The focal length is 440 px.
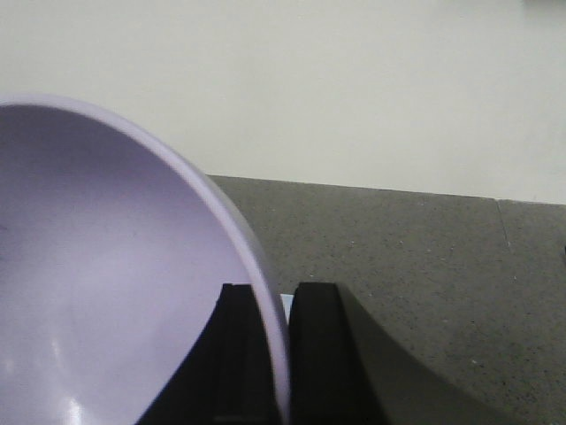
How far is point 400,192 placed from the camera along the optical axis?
2.154ft

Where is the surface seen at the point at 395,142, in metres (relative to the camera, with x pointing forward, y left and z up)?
(0.628, -0.161, 0.080)

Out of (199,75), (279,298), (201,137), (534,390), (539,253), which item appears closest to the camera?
(279,298)

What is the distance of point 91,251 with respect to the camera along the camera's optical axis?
0.16 m

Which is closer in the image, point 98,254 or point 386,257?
point 98,254

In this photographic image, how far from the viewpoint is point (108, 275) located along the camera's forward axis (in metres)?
0.16

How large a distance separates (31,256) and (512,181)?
61.0 cm

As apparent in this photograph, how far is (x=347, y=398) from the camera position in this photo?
7.3 cm

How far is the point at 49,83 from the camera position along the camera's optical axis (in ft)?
2.44

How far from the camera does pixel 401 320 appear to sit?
440mm

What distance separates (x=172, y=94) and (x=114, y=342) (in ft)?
1.91

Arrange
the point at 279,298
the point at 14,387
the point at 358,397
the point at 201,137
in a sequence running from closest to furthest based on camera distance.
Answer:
the point at 358,397
the point at 279,298
the point at 14,387
the point at 201,137

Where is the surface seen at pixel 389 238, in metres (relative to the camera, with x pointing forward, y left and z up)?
(0.559, -0.135, -0.052)

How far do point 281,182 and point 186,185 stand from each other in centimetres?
57.5

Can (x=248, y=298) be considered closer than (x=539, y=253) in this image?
Yes

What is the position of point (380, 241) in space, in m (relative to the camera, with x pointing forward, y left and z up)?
(0.555, -0.123, -0.055)

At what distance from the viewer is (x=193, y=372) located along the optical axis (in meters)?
0.08

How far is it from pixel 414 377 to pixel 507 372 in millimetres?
377

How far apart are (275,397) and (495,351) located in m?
0.40

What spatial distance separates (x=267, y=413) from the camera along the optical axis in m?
0.07

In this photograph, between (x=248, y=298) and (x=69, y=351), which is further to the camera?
(x=69, y=351)

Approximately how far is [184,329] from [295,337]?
7.5cm

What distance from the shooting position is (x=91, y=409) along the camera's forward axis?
0.506 ft
